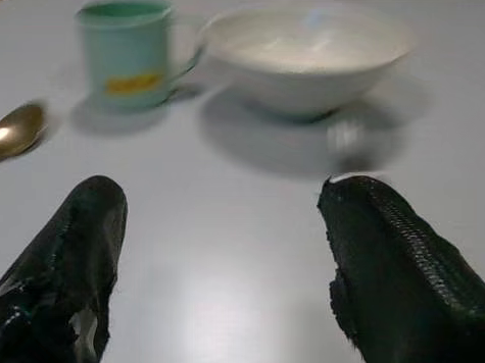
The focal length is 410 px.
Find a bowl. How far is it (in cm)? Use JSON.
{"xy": [307, 59], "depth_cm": 37.2}
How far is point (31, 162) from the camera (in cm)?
30.6
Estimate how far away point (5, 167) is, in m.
0.30
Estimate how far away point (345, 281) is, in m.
0.09
